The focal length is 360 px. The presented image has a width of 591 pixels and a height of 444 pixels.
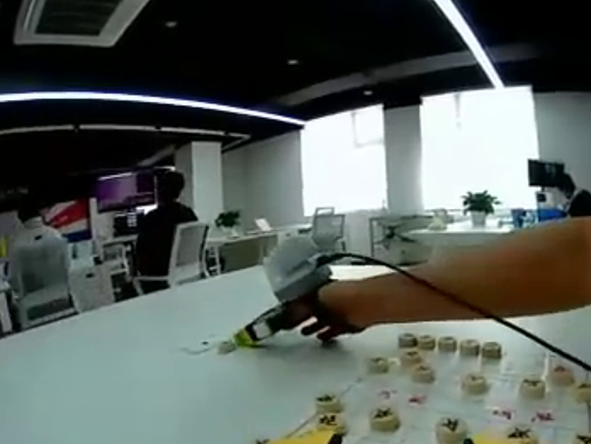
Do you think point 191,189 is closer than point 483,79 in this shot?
No

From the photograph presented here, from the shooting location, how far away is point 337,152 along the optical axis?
583.1 cm

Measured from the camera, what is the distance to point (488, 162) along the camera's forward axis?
421.5 centimetres

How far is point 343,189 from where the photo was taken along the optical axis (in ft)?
18.831

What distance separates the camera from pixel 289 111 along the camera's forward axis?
585.2 cm

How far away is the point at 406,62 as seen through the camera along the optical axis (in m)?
3.997

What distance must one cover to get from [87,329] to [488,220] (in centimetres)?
335.3

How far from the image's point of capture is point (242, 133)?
21.775ft

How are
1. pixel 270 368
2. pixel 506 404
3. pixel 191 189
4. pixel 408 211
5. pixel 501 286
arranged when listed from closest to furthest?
pixel 506 404 < pixel 501 286 < pixel 270 368 < pixel 408 211 < pixel 191 189

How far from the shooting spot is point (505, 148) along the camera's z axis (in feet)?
13.334

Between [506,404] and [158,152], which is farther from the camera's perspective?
[158,152]

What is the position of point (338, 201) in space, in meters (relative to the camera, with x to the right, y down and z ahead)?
(0.690, -0.326, 5.790)

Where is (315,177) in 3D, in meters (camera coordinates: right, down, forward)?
(0.314, -0.743, 6.095)

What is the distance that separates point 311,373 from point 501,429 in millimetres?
238

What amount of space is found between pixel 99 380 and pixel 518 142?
15.960 feet

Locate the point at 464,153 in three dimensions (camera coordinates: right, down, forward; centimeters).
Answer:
(221.5, -97.6, 443.4)

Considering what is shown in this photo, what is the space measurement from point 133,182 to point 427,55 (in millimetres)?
3473

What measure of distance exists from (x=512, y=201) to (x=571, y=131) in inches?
49.70

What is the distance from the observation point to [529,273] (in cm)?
30.6

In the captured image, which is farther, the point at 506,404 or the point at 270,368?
the point at 270,368

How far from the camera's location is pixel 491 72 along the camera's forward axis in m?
3.438

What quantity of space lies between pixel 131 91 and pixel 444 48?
12.030 feet

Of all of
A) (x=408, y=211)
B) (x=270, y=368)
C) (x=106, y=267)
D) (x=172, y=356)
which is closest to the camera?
(x=270, y=368)
